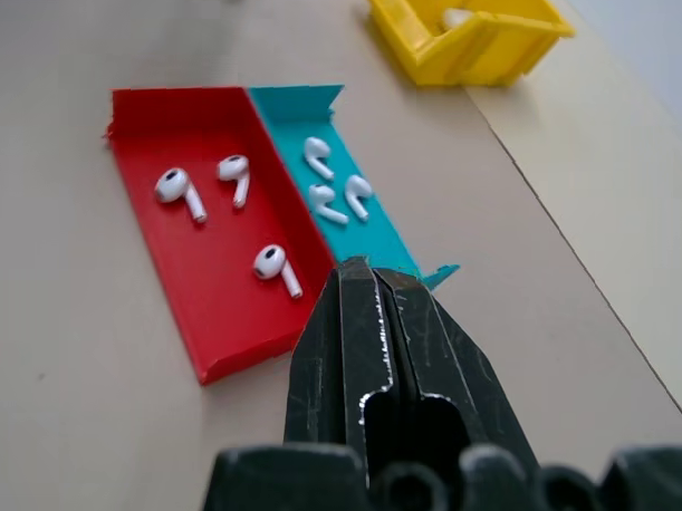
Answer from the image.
Tell me the distance from the viewpoint to the surface at <58, 102>.
=> 24.3 centimetres
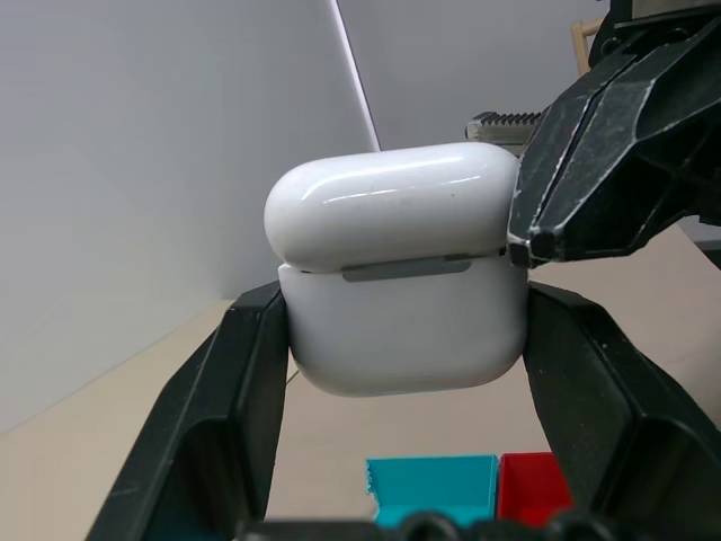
Tell me the distance from the viewpoint to the surface at <610, 360>.
=> 6.5 centimetres
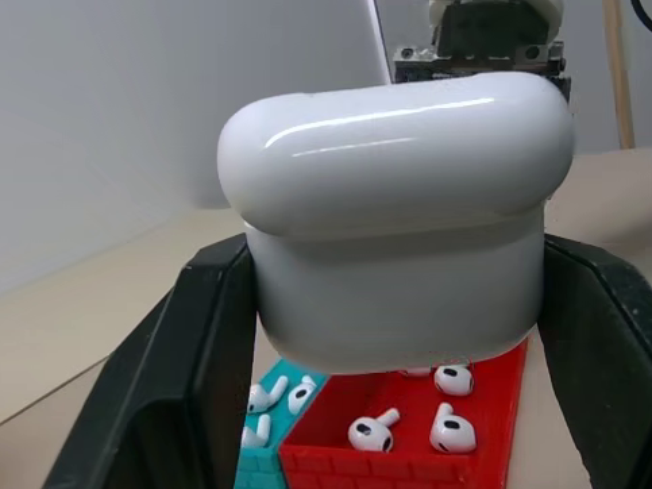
Tell me the distance from the viewpoint to the surface at <392, 476>.
=> 17.5 centimetres
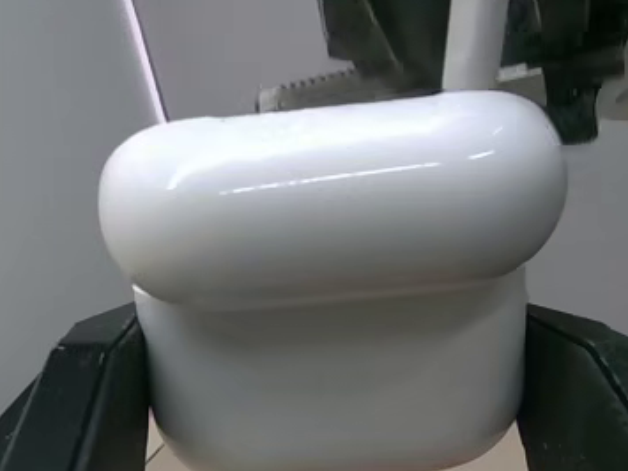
Tell me the distance from the viewpoint to the surface at <218, 353>.
=> 8.2 centimetres
